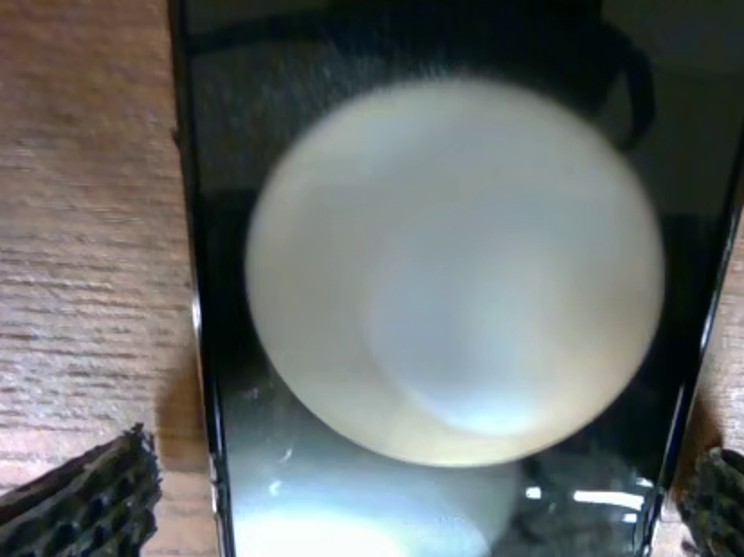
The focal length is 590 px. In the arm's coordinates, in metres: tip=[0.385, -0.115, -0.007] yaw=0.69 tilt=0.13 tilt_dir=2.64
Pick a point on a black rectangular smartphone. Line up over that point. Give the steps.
Black rectangular smartphone: at (633, 27)
Where the gripper would land: (429, 472)
Offset right in the image: about 0.025 m
Offset up in the image: about 0.068 m
Image right, in the arm's axes = (cos(yaw), sin(yaw)) = (cos(0.69), sin(0.69)) = (0.771, 0.637)
Image up, in the arm's axes = (-sin(yaw), cos(yaw)) = (-0.637, 0.771)
Move = offset right * image right + offset up * image up = 0.025 * (0.771, 0.637) + 0.068 * (-0.637, 0.771) = (-0.024, 0.068) m
Goal = tip + move = (0.385, -0.115) + (-0.024, 0.068) = (0.361, -0.047) m
Distance to move = sqrt((-0.024)^2 + 0.068^2) = 0.072 m
Lined up before the move (within 0.02 m)? 0.072 >= 0.02, so no
